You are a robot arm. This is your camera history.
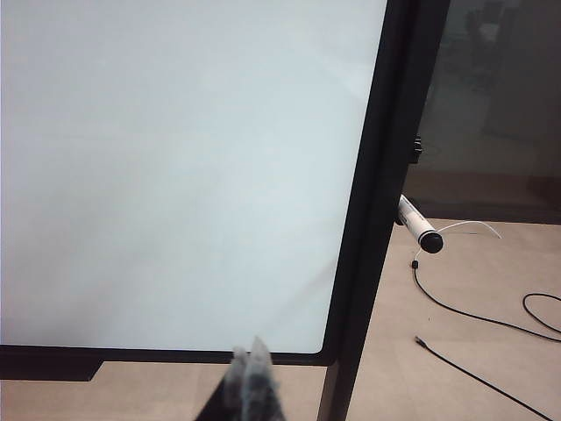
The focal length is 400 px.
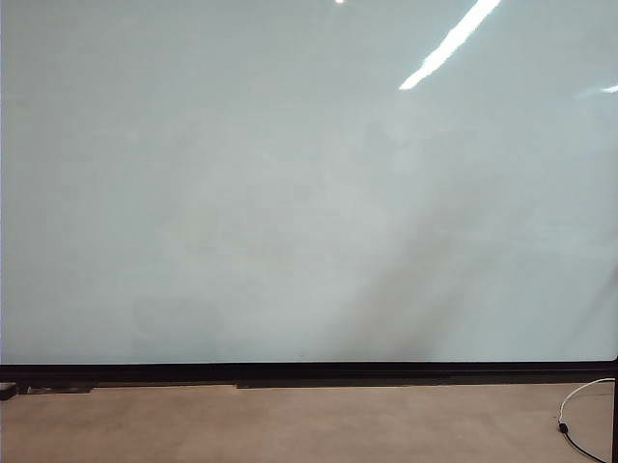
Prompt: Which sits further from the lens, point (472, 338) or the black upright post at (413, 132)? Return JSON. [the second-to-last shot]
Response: {"result": "point (472, 338)"}

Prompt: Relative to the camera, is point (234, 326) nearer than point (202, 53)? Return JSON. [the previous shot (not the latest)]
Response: {"result": false}

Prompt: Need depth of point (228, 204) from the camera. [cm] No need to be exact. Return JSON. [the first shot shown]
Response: {"result_cm": 32}

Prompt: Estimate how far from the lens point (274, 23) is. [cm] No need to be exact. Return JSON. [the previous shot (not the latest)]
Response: {"result_cm": 26}

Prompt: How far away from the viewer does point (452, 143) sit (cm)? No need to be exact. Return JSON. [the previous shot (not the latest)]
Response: {"result_cm": 207}

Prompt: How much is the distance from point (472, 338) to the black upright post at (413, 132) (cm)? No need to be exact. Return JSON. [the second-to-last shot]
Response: {"result_cm": 136}

